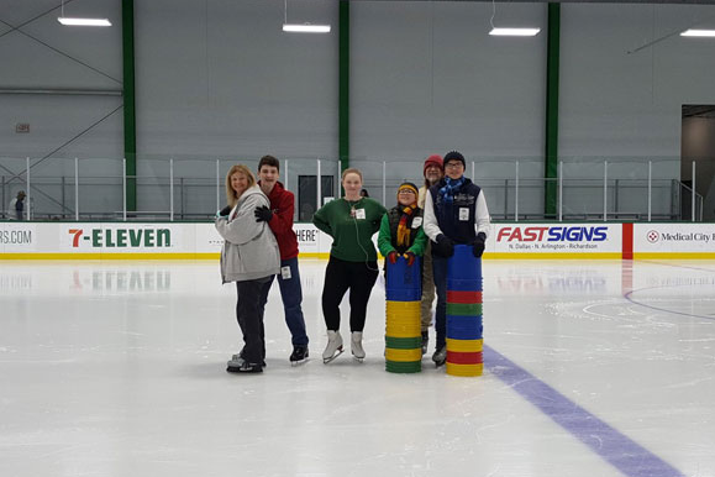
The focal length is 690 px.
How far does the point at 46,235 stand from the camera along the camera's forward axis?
16.9 meters

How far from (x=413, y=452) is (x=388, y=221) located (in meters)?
2.23

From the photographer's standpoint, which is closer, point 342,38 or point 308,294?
point 308,294

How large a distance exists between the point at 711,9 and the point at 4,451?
23863mm

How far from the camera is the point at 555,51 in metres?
21.2

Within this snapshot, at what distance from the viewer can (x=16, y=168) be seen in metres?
17.4

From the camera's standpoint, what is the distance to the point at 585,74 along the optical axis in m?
21.7

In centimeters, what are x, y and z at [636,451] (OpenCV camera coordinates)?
(133, 102, 331)

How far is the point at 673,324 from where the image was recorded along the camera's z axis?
23.4 feet

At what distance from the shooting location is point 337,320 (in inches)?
211

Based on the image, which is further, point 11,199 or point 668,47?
point 668,47

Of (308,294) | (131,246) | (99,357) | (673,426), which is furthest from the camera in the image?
(131,246)

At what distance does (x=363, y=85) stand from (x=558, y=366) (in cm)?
1705

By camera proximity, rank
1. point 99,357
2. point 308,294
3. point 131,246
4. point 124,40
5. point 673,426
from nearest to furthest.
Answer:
point 673,426, point 99,357, point 308,294, point 131,246, point 124,40

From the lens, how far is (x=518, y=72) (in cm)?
2145

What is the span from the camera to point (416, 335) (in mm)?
5045

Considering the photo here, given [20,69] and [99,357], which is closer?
[99,357]

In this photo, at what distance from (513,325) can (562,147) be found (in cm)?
1578

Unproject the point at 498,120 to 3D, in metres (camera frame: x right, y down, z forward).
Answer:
(4.37, -3.66, 21.51)

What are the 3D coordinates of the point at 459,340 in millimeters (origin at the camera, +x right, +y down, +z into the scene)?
(725, 721, 4915)

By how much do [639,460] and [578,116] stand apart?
19872 mm

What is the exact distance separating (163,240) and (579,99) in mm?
13281

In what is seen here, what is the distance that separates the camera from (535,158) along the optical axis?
21.4 m
